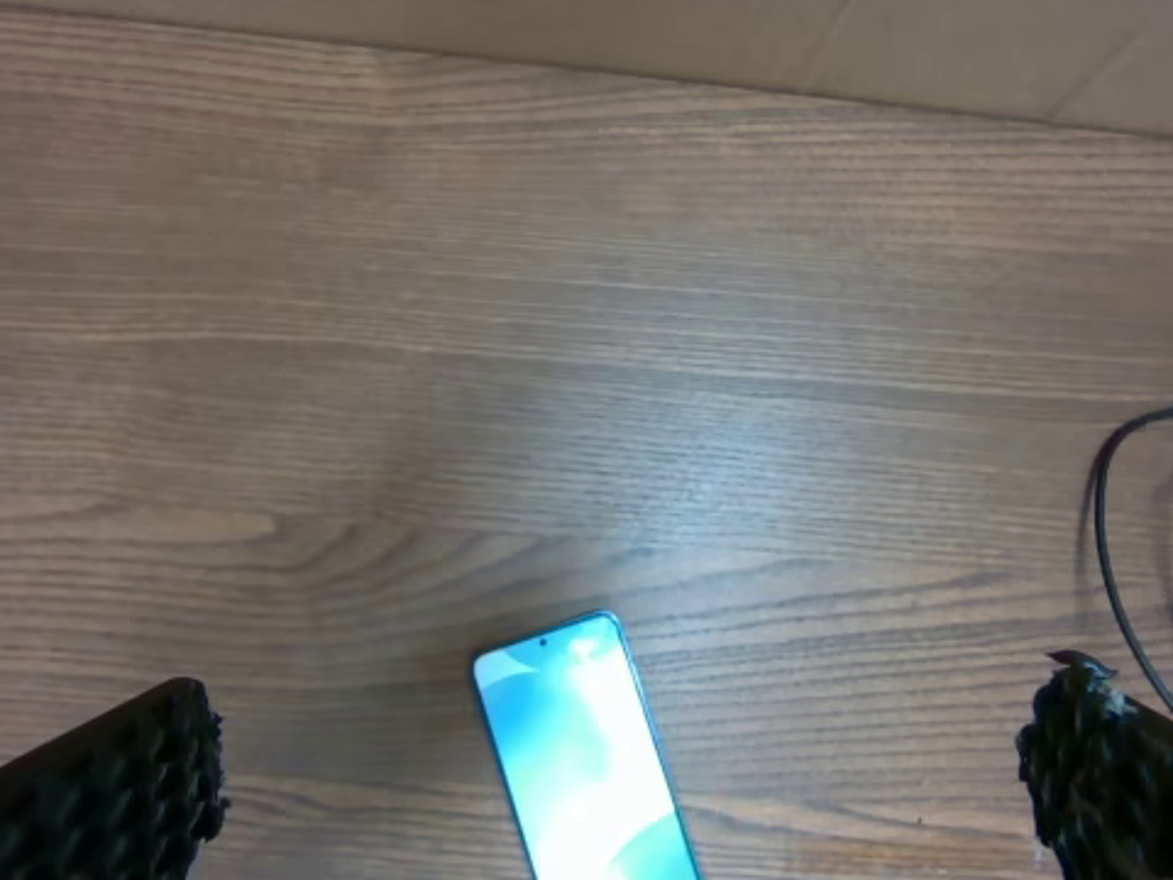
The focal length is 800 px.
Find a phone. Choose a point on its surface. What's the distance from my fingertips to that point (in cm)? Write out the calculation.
Where the fingertips would meet: at (593, 723), depth ≈ 9.5 cm
Phone: at (558, 685), depth ≈ 38.5 cm
Ahead = object depth - fingertip depth = 38.5 - 9.5 = 29.0 cm
Right of the fingertips ≈ -2.0 cm
Down from the fingertips ≈ 8.4 cm
Total distance = √(ahead² + right² + down²) = √(29.0² + (-2.0)² + 8.4²) = 30.3 cm
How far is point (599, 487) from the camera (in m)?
0.407
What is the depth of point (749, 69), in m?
0.432
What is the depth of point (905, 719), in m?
0.404
